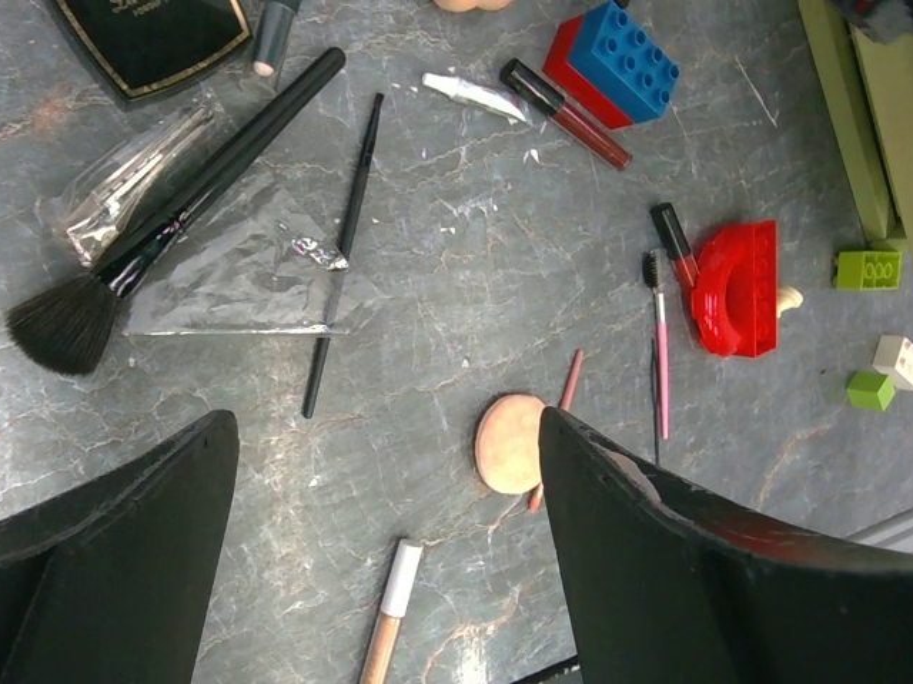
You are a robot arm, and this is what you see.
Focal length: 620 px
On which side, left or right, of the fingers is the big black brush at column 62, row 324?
left
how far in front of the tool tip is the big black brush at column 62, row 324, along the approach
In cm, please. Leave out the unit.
7.6
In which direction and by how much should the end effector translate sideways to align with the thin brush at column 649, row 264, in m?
0.174 to the right
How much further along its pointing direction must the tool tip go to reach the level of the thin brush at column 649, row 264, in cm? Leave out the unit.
22.0
